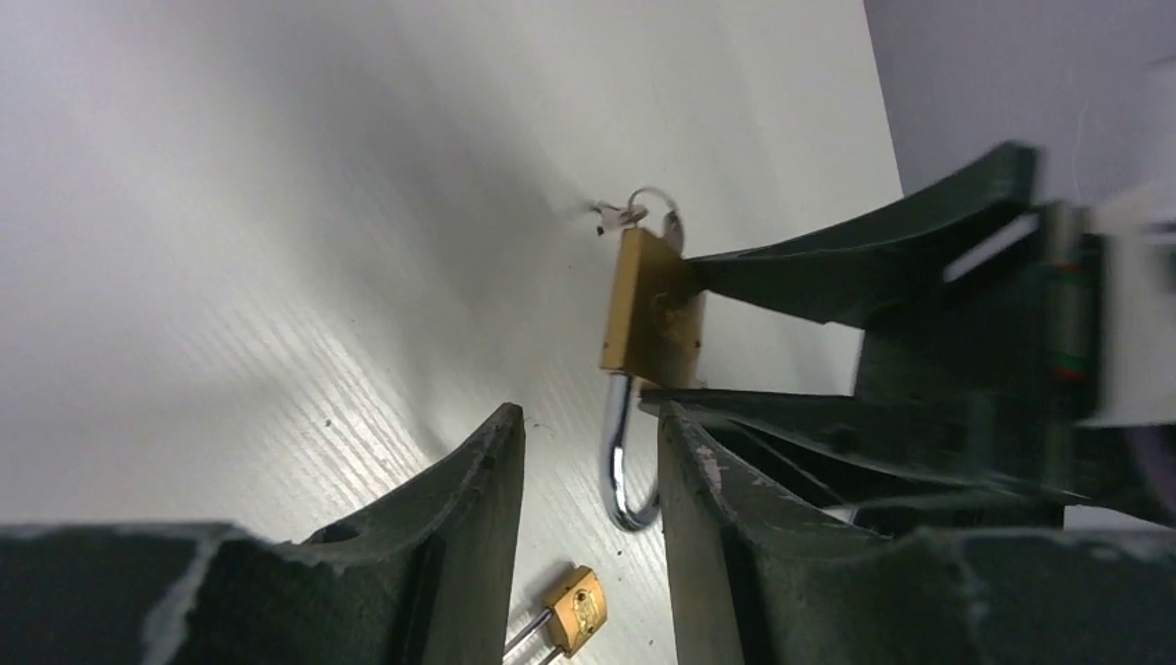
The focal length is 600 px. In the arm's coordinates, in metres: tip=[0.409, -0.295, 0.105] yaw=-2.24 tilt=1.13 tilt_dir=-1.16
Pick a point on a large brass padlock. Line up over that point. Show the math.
Large brass padlock: at (655, 311)
Going straight down, the gripper lands at: (408, 394)
Offset right in the image ~ 0.055 m
Offset up in the image ~ 0.028 m
Image right, in the arm's axes = (cos(yaw), sin(yaw)) = (cos(-2.24), sin(-2.24)) = (-0.620, -0.784)
Image up, in the arm's axes = (-sin(yaw), cos(yaw)) = (0.784, -0.620)
Move = offset right * image right + offset up * image up = 0.055 * (-0.620, -0.784) + 0.028 * (0.784, -0.620) = (-0.012, -0.060) m
New position = tip + move = (0.409, -0.295) + (-0.012, -0.060) = (0.397, -0.355) m
Distance to move = sqrt((-0.012)**2 + (-0.060)**2) = 0.061 m
Already lined up (within 0.02 m)? 0.061 >= 0.02, so no
